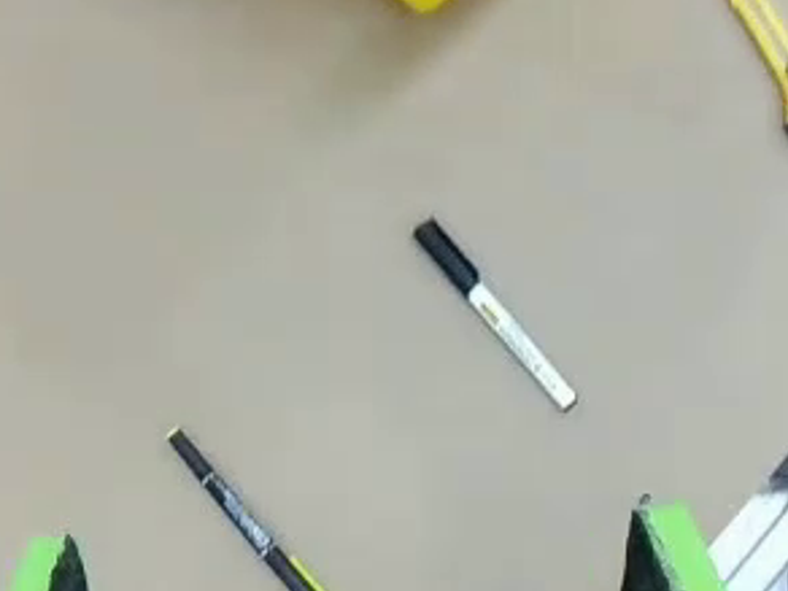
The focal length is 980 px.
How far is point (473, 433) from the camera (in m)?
0.545
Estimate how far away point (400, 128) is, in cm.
59.8
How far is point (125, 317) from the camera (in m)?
0.568
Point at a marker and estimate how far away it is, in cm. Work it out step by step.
Pixel: (427, 233)
Edges: (423, 225), (569, 405)
Size in pixels = √((569 − 423)² + (405 − 225)²) = 232 px
Actual size ≈ 13.6 cm
Distance from the camera = focal length × actual size / size in pixels = 980 × 13.6 / 232 = 57.4 cm
